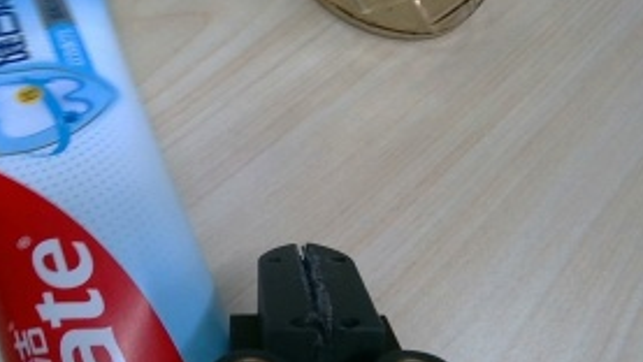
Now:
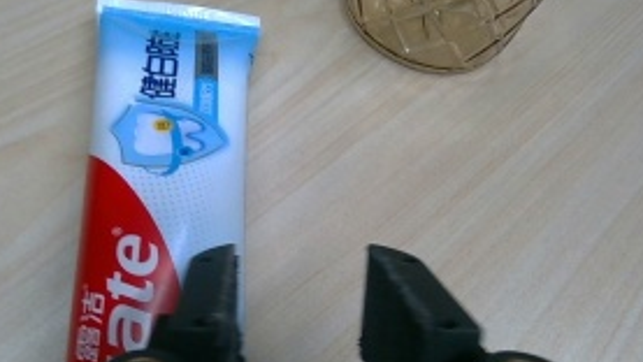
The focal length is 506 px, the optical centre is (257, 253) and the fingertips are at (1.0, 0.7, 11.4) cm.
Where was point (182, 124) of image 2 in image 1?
[53, 86]
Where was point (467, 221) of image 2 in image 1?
[436, 212]
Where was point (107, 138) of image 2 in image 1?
out of view
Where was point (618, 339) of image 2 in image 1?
[611, 351]
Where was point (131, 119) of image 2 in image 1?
out of view
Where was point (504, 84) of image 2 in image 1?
[477, 52]
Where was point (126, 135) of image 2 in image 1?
out of view
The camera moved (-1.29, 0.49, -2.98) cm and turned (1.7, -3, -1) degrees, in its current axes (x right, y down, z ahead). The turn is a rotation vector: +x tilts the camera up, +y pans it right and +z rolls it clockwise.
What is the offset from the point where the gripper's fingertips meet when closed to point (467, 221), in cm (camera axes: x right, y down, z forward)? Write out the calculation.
Same point in image 1: (436, 212)
Lens distortion: small
Without the rotation = (436, 212) rotated by (-1.7, 3, 1) degrees = (467, 230)
Disparity in y = 230 − 221 = 9 px, too small to triangulate
Depth by eye ≈ 17.1 cm
Right of the camera = (x − centre x) × depth ÷ focal length = (467 − 257) × 17.1 ÷ 506 = 7.1 cm
Down from the camera = (y − centre y) × depth ÷ focal length = (221 − 253) × 17.1 ÷ 506 = -1.1 cm
Offset = (right, down, depth) − fingertips = (7.1, -1.1, 17.1) − (1.0, 0.7, 11.4) = (6.1, -1.8, 5.7) cm
Between the fingers? no
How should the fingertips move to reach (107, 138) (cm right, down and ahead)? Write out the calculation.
Same point in image 1: out of view, so can't triangulate
Depth by eye ≈ 13.8 cm
Right of the camera = (x − centre x) × depth ÷ focal length = (107 − 257) × 13.8 ÷ 506 = -4.1 cm
Down from the camera = (y − centre y) × depth ÷ focal length = (138 − 253) × 13.8 ÷ 506 = -3.1 cm
Offset = (right, down, depth) − fingertips = (-4.1, -3.1, 13.8) − (1.0, 0.7, 11.4) = (-5.1, -3.8, 2.4) cm
Between the fingers? no
